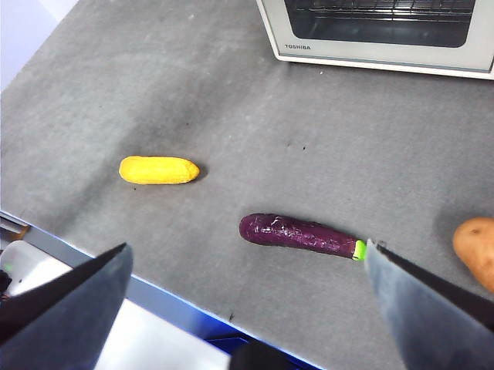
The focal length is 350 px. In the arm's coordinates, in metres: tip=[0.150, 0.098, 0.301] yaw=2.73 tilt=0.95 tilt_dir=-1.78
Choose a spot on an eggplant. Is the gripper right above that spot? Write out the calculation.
Eggplant: at (298, 234)
Spot straight below the gripper: (322, 345)
Offset right in the picture ≈ -0.013 m
Offset up in the picture ≈ 0.112 m
Picture right, in the arm's axes = (cos(yaw), sin(yaw)) = (cos(2.73), sin(2.73)) = (-0.916, 0.400)
Picture up, in the arm's axes = (-sin(yaw), cos(yaw)) = (-0.400, -0.916)
Move = offset right × picture right + offset up × picture up = -0.013 × (-0.916, 0.400) + 0.112 × (-0.400, -0.916) = (-0.033, -0.108) m
Target = tip + move = (0.150, 0.098) + (-0.033, -0.108) = (0.117, -0.010) m
Length of the move = √((-0.033)² + (-0.108)²) = 0.113 m
Lined up (within 0.02 m)? 0.113 ≥ 0.02, so no
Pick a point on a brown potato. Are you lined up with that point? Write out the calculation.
Brown potato: at (476, 252)
Spot straight below the gripper: (322, 345)
Offset right in the picture ≈ 0.156 m
Offset up in the picture ≈ 0.070 m
Picture right, in the arm's axes = (cos(yaw), sin(yaw)) = (cos(2.73), sin(2.73)) = (-0.916, 0.400)
Picture up, in the arm's axes = (-sin(yaw), cos(yaw)) = (-0.400, -0.916)
Move = offset right × picture right + offset up × picture up = 0.156 × (-0.916, 0.400) + 0.070 × (-0.400, -0.916) = (-0.171, -0.002) m
Target = tip + move = (0.150, 0.098) + (-0.171, -0.002) = (-0.021, 0.096) m
Length of the move = √((-0.171)² + (-0.002)²) = 0.171 m
Lined up (within 0.02 m)? 0.171 ≥ 0.02, so no
